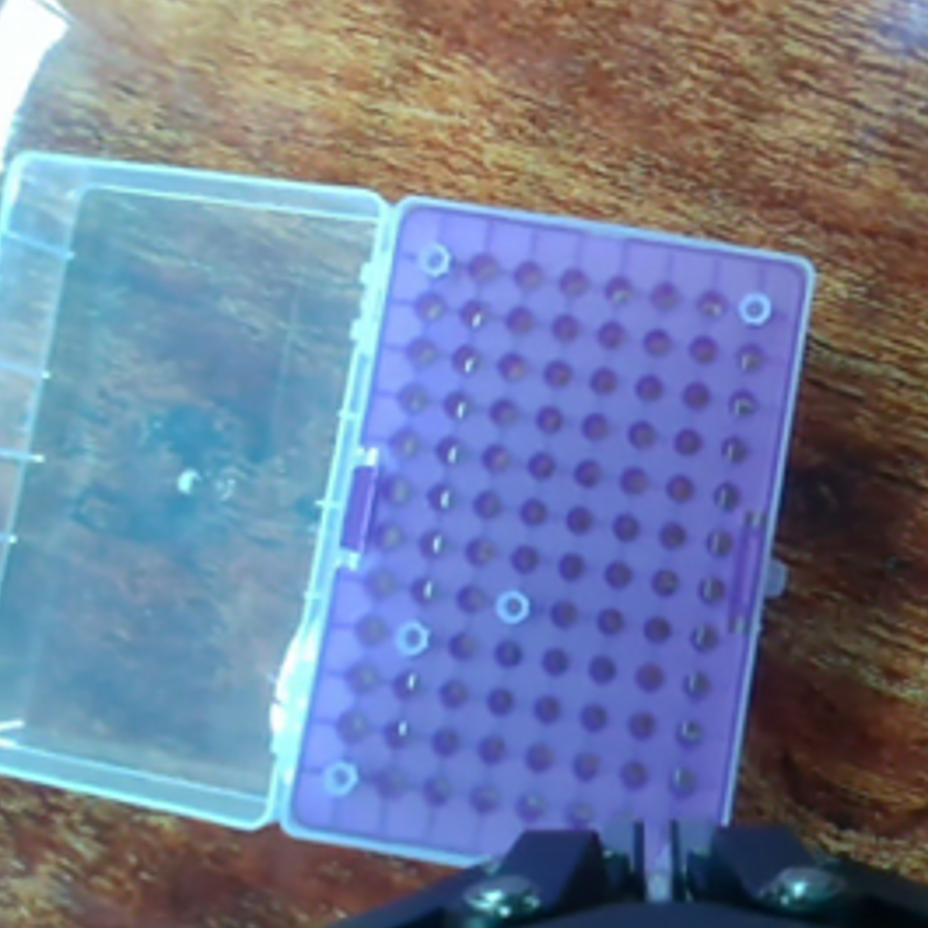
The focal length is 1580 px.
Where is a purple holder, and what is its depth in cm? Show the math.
Location: (520, 670)
Opposite edges: (326, 508), (768, 585)
Apparent span = √((768 - 326)² + (585 - 508)²) = 449 px
Physical span ≈ 8.5 cm
Depth = focal length · physical span / apparent span = 1580 · 8.5 / 449 = 29.9 cm
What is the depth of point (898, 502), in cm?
34.1
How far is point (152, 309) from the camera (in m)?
0.35
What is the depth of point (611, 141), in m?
0.35
